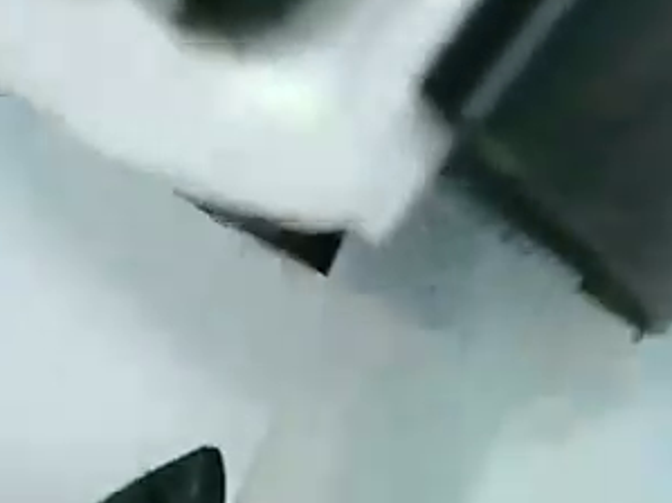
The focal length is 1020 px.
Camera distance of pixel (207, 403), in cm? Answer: 41.7 centimeters
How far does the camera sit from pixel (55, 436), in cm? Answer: 37.2 centimeters
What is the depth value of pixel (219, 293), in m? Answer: 0.496 meters
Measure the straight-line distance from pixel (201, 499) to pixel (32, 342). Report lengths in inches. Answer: 12.0 inches
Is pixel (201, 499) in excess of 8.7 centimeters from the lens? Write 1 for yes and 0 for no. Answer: 1
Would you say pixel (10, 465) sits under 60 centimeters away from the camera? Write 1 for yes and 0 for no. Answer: 1
